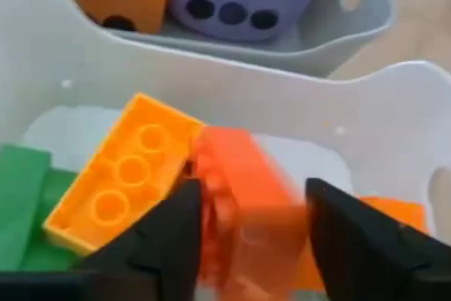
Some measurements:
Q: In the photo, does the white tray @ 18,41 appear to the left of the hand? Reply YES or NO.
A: YES.
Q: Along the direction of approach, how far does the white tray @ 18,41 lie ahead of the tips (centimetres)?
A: 4.7 cm.
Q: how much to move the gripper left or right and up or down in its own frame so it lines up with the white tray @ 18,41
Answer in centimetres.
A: Left by 8.6 cm, up by 3.7 cm.
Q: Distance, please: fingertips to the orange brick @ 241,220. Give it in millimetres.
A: 17 mm.
